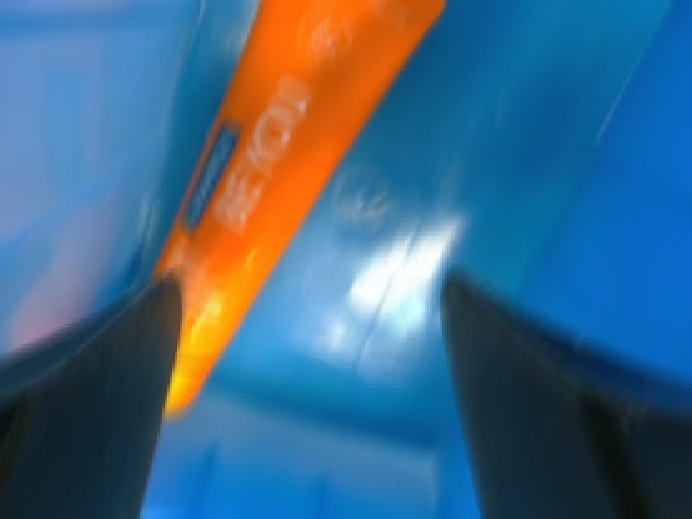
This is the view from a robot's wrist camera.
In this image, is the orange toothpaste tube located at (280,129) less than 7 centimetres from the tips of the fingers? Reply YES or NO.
YES.
